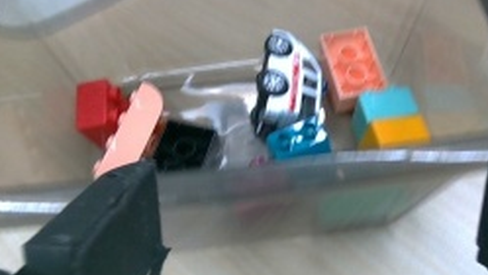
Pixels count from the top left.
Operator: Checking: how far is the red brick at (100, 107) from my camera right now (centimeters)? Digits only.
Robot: 25.1
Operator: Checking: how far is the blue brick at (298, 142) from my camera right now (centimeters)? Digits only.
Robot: 23.8
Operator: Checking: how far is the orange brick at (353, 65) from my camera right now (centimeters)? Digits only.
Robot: 27.5
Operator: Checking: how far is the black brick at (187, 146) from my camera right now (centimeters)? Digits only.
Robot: 25.1
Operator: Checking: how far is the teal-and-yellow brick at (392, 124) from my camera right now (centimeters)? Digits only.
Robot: 24.7
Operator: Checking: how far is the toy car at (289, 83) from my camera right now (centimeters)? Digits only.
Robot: 24.4
